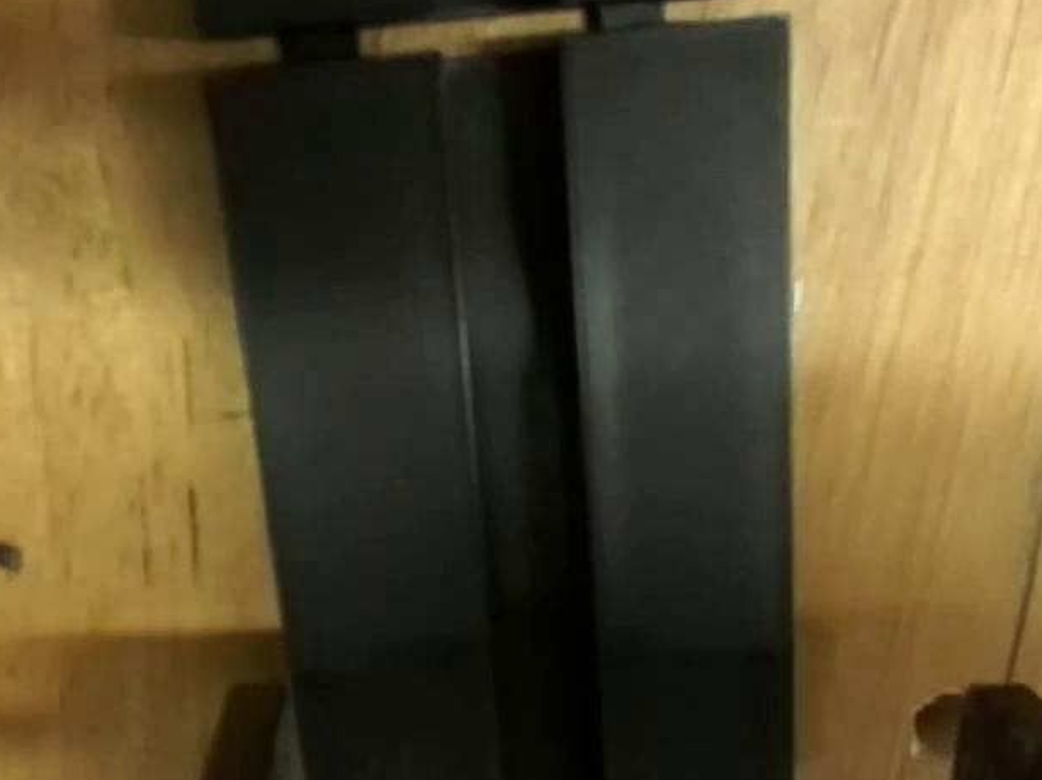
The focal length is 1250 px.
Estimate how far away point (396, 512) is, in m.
0.15
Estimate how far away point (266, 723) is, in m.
0.14
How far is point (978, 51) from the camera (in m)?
0.15
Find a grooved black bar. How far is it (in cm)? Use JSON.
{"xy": [677, 90], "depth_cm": 13.6}
